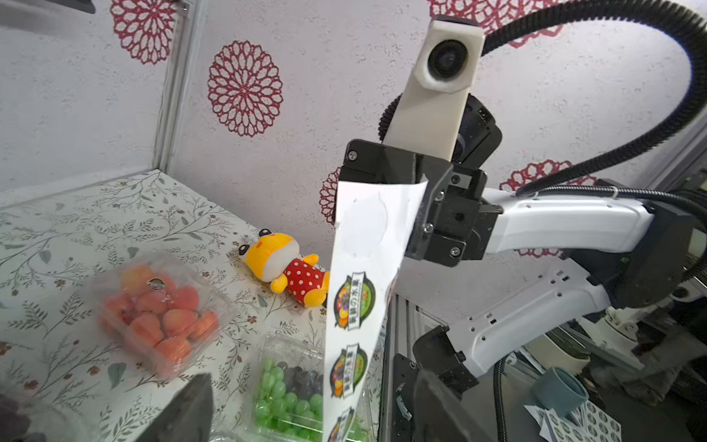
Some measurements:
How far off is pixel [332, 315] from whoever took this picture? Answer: That's 11.0 centimeters.
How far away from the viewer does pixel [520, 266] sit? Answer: 71.6 centimeters from the camera.
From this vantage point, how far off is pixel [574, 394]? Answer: 67.6 centimeters or so.
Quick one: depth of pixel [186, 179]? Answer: I'd estimate 79.9 centimeters.
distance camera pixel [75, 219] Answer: It's roughly 48.3 centimeters from the lens.
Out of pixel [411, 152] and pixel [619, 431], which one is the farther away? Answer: The more distant is pixel [619, 431].
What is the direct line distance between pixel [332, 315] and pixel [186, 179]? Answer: Roughly 85.1 centimeters in a straight line.
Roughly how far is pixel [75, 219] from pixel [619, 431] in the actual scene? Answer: Roughly 122.0 centimeters in a straight line.
